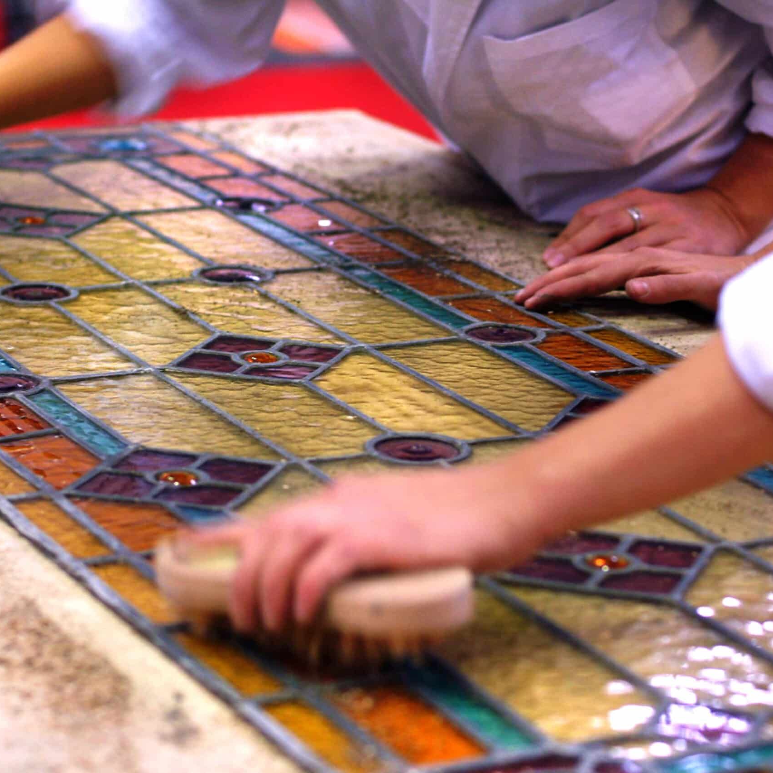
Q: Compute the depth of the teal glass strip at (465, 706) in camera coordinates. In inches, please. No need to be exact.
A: It's 41 in away.
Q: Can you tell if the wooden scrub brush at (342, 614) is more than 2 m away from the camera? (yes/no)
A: No
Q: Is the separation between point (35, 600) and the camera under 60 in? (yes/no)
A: Yes
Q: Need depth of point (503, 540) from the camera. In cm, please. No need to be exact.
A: That's 105 cm.
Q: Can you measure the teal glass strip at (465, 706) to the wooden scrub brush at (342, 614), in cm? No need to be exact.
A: Straight line: 8 cm.
